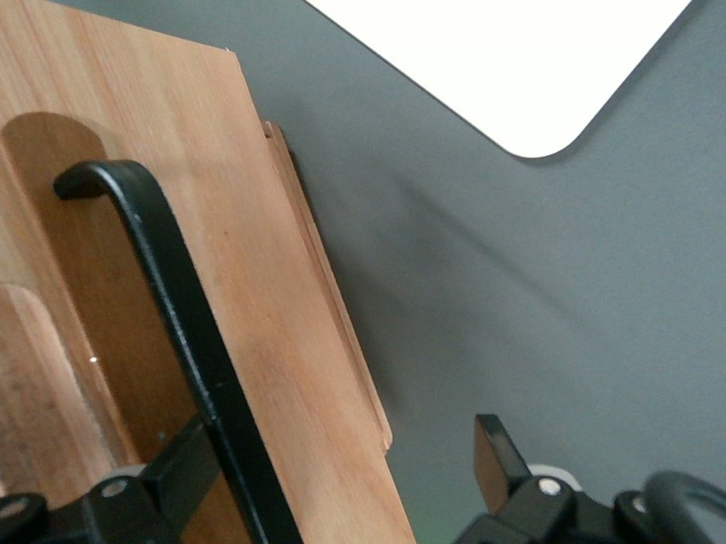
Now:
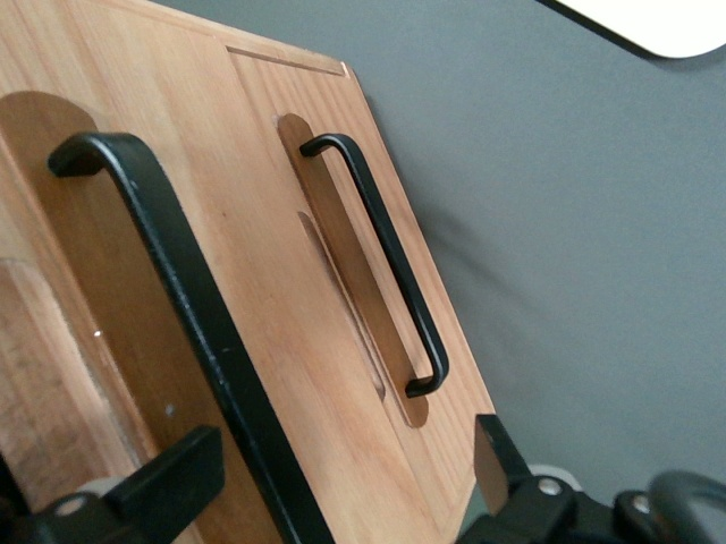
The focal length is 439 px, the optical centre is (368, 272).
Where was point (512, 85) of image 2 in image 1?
[405, 158]
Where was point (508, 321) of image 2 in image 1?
[403, 358]
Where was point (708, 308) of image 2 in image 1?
[557, 365]
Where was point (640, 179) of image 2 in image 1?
[504, 250]
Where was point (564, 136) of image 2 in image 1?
[446, 206]
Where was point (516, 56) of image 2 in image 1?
[408, 133]
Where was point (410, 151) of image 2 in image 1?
[324, 203]
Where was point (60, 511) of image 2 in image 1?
on the gripper
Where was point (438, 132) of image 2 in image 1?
[347, 189]
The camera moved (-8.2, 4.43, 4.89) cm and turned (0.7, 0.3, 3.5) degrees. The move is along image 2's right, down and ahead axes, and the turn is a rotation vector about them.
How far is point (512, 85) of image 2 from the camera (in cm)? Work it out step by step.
Match in image 1: (405, 158)
Lens distortion: small
With the camera's turn undone = (405, 158) rotated by (-0.7, -0.3, -3.5) degrees = (396, 162)
Disparity in x = 396 - 512 = -116 px
Pixels from centre = 396 - 368 = 28 px
Depth = (focal length * move right - pixels from centre * move ahead) / disparity = (439 * (-8.2) - 28 * 4.89) / (-116) = (-3599.8 - 136.92) / (-116) = -3736.72 / (-116) = 32.2 cm
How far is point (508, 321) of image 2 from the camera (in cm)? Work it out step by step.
Match in image 1: (403, 358)
Lens distortion: small
With the camera's turn undone = (403, 358) rotated by (-0.7, -0.3, -3.5) degrees = (406, 361)
Disparity in x = 406 - 508 = -102 px
Pixels from centre = 406 - 368 = 38 px
Depth = (focal length * move right - pixels from centre * move ahead) / disparity = (439 * (-8.2) - 38 * 4.89) / (-102) = (-3599.8 - 185.82) / (-102) = -3785.62 / (-102) = 37.1 cm
